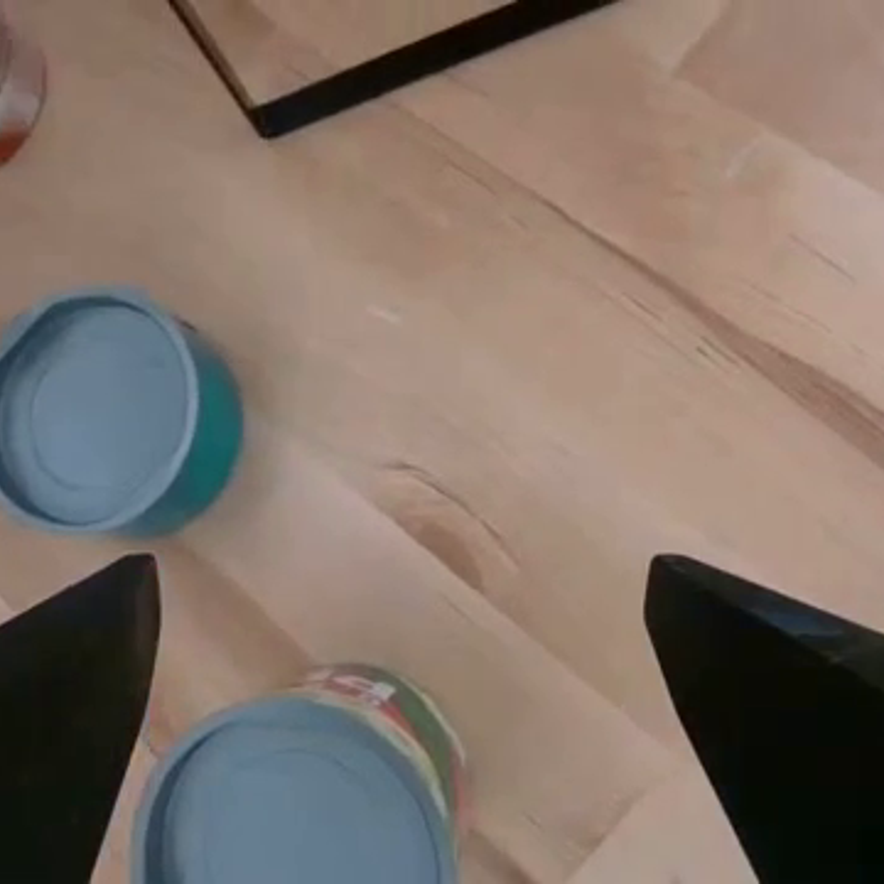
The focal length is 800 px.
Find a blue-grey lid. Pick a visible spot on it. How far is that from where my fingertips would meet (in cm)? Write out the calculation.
Where the fingertips would meet: at (418, 584), depth: about 10.9 cm
Blue-grey lid: at (288, 801), depth: about 15.8 cm
Forward = object depth - fingertip depth = 15.8 - 10.9 = 4.9 cm
Right of the fingertips: about -2.1 cm
Down from the fingertips: about 5.1 cm
Straight-line distance = sqrt(forward^2 + right^2 + down^2) = sqrt(4.9^2 + (-2.1)^2 + 5.1^2) = 7.4 cm
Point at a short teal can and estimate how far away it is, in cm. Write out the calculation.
Pixel: (109, 403)
Edge pixels: (106, 288), (106, 531)
Size in the image = 531 - 288 = 243 px
True size: about 6.2 cm
Depth = focal length * true size / size in the image = 800 * 6.2 / 243 = 20.4 cm
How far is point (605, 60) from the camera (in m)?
0.215
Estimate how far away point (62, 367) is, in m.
0.209
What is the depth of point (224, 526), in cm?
22.2
